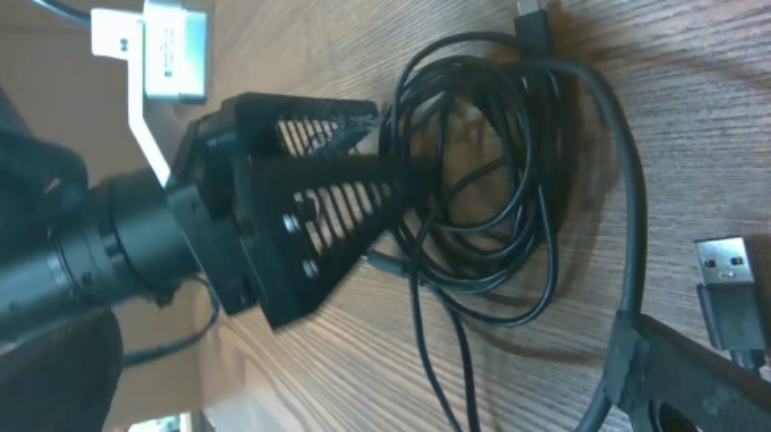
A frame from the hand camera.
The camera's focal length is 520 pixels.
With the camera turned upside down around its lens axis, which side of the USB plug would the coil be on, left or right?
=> right
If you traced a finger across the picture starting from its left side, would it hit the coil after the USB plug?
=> no
